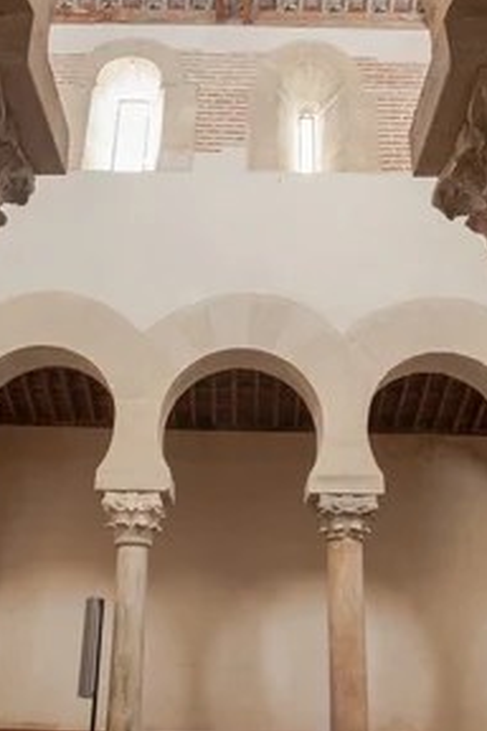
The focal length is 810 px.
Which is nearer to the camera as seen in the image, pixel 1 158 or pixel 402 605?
pixel 1 158

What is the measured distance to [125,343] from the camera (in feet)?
29.3

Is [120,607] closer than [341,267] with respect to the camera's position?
Yes

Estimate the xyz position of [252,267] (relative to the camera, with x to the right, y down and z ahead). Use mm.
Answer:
(97, -1100, 9411)

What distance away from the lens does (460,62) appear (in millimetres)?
3379

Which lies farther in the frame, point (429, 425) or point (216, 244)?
point (429, 425)

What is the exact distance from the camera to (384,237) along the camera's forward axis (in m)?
9.62

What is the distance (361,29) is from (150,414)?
6.28 meters

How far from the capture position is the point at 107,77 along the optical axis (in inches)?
439

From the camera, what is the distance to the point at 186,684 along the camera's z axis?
38.3 feet

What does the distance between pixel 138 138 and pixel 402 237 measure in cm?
379

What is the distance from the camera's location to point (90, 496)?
12.7 meters

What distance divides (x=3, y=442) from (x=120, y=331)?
502cm

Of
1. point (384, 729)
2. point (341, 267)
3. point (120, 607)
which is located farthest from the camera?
point (384, 729)

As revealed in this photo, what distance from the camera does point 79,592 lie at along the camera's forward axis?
12.1m

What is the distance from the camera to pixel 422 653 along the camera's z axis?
1193 cm

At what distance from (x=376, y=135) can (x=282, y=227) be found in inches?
74.8

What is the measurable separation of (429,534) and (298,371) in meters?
5.16

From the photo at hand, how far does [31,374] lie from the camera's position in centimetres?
1176

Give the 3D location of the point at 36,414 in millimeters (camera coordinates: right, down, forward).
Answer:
(-3283, 805, 12842)

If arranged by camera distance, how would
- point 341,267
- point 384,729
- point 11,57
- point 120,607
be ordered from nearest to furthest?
point 11,57
point 120,607
point 341,267
point 384,729

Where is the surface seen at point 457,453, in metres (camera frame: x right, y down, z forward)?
(3.47, 1.44, 13.18)

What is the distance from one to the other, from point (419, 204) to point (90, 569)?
23.4ft
